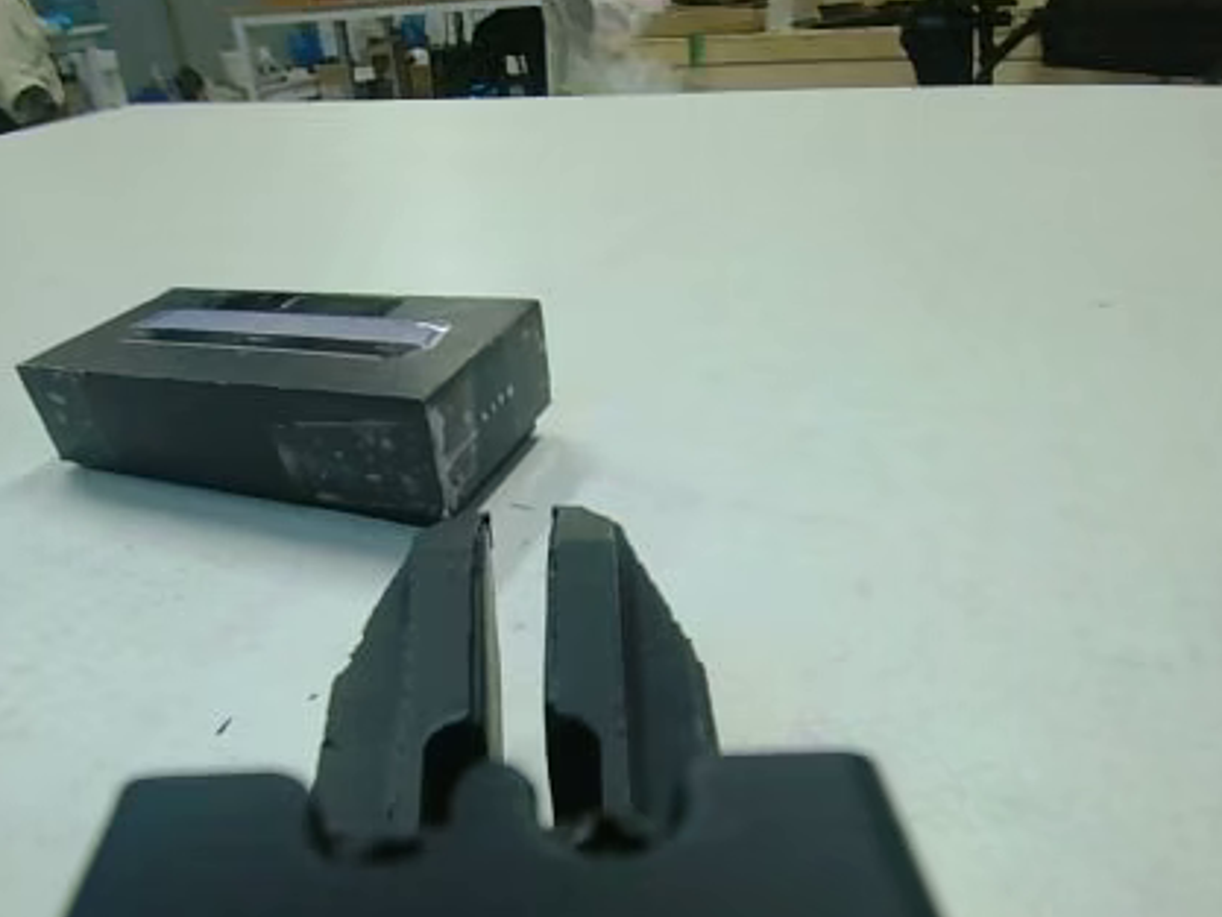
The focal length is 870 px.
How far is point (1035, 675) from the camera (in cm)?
13.0
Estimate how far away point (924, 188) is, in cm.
35.5
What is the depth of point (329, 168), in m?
0.51
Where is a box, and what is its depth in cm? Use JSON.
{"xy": [288, 405], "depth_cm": 17.8}
